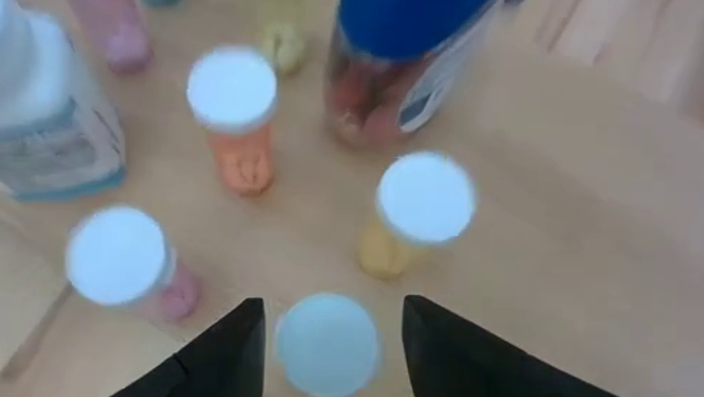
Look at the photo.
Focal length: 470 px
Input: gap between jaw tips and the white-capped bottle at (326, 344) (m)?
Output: 0.009 metres
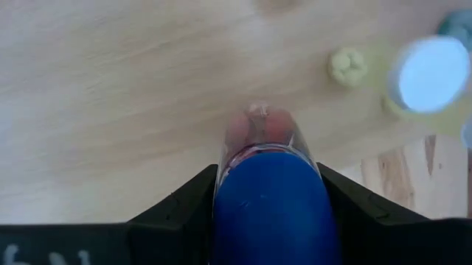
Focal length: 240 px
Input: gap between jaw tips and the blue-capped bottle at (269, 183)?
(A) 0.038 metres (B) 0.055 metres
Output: A
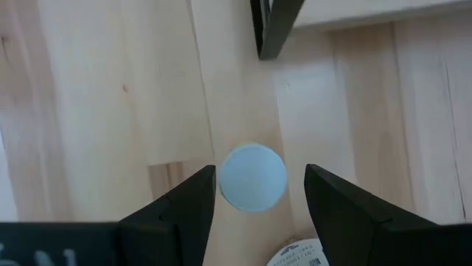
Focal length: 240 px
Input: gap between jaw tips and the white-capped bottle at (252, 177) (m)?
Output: 0.019 metres
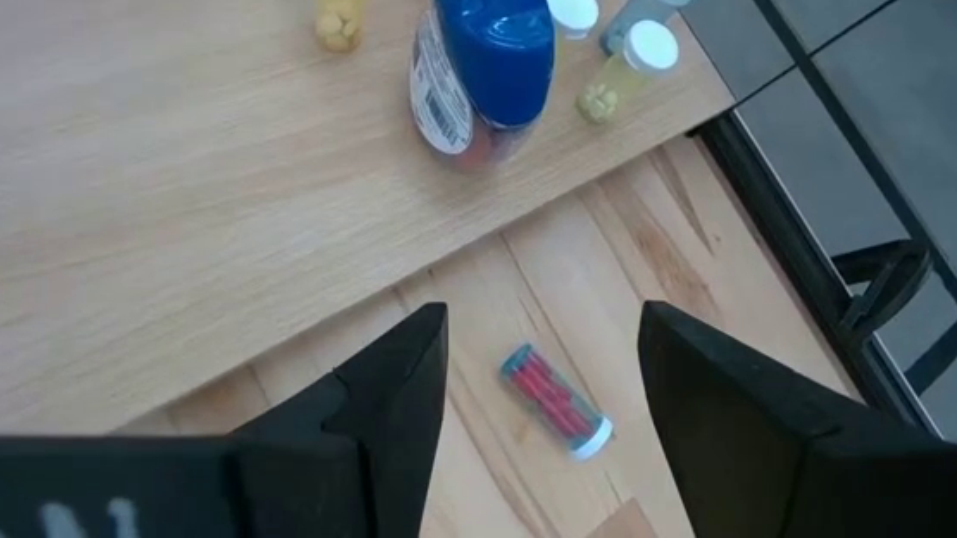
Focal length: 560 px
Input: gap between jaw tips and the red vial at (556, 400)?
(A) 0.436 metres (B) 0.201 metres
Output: B
